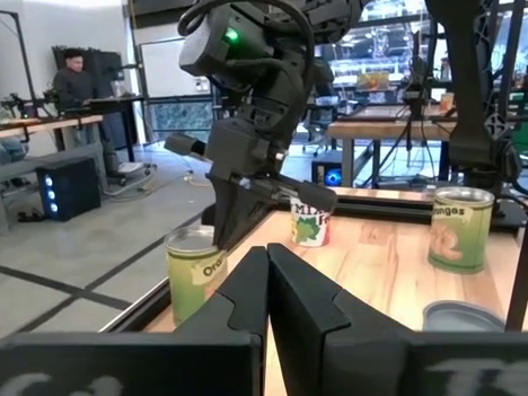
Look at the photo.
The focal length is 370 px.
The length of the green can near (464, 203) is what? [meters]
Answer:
0.114
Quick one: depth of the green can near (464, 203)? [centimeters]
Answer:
45.4
